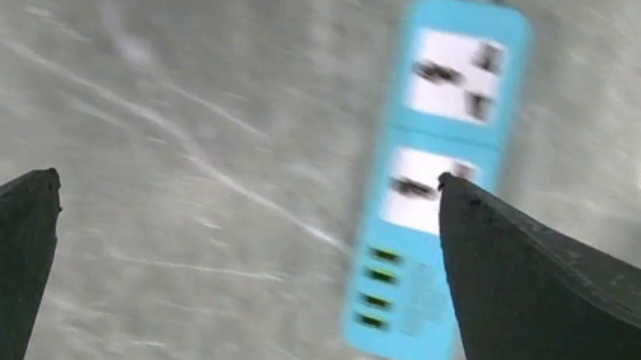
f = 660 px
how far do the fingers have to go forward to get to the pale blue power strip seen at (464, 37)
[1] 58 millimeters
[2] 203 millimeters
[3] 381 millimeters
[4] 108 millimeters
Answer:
4
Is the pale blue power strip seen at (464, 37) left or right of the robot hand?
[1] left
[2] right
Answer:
2
